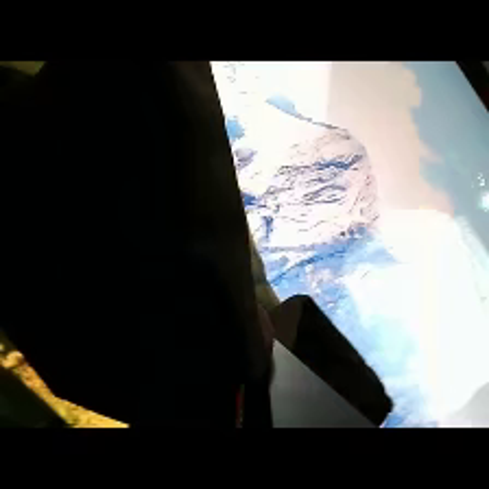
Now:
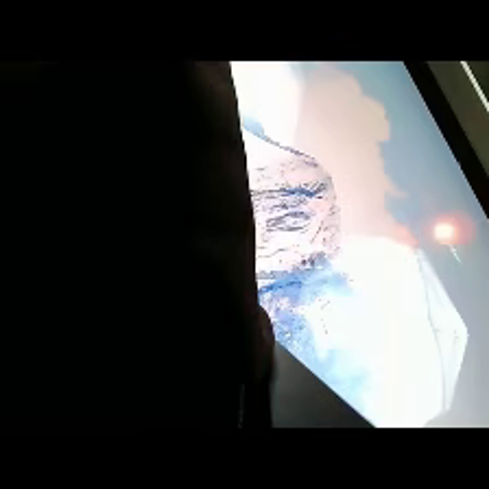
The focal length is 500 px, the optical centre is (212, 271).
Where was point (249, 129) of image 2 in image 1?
[280, 108]
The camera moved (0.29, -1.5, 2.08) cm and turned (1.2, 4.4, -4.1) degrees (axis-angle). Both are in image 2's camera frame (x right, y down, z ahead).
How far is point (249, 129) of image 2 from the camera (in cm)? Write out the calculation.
Match in image 1: (280, 108)
Lens distortion: small
With the camera's turn undone = (280, 108) rotated by (-1.2, -4.4, 4.1) degrees = (252, 125)
Shift in y = 125 - 129 = -4 px, too small to triangulate
Depth ~ 54.1 cm
